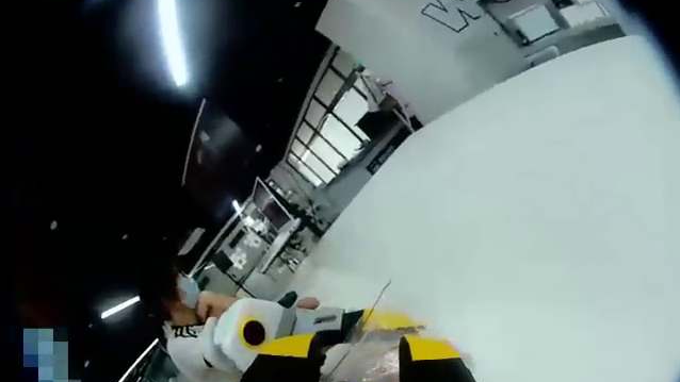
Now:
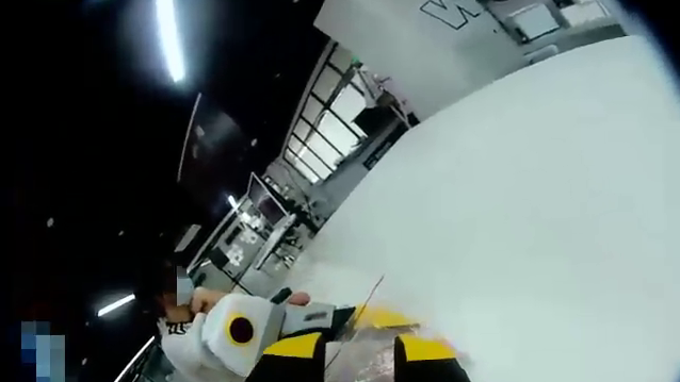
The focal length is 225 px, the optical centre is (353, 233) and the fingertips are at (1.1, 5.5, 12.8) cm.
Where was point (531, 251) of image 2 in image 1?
[530, 255]
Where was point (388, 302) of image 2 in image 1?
[395, 306]
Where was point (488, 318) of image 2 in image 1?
[490, 321]
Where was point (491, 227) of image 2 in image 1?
[492, 231]
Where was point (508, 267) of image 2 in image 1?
[509, 271]
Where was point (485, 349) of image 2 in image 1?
[487, 351]
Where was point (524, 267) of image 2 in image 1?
[524, 271]
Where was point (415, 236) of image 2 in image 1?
[418, 241]
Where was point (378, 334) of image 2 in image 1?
[386, 335]
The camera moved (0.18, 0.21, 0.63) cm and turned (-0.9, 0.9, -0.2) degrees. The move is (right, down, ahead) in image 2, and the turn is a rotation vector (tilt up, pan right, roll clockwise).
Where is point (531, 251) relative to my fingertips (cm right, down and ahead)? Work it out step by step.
In image 1: (530, 255)
Lens distortion: too large to triangulate
Depth ~ 16.4 cm
Right of the camera ~ 17.0 cm
Down from the camera ~ 1.8 cm
Offset = (right, down, depth) - fingertips = (17.0, 1.8, 16.4) - (1.1, 5.5, 12.8) = (15.9, -3.7, 3.6) cm
Would the fingertips close on that exact spot? no
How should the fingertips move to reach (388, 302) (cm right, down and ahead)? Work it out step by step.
In image 1: (395, 306)
Lens distortion: small
With the camera's turn undone = (395, 306) rotated by (0.9, -0.9, 0.2) degrees = (391, 302)
Disparity in x = 391 - 388 = 3 px, too small to triangulate
Depth ~ 28.7 cm
Right of the camera ~ 4.7 cm
Down from the camera ~ 9.3 cm
Offset = (right, down, depth) - fingertips = (4.7, 9.3, 28.7) - (1.1, 5.5, 12.8) = (3.6, 3.8, 15.9) cm
Would the fingertips close on that exact spot? no
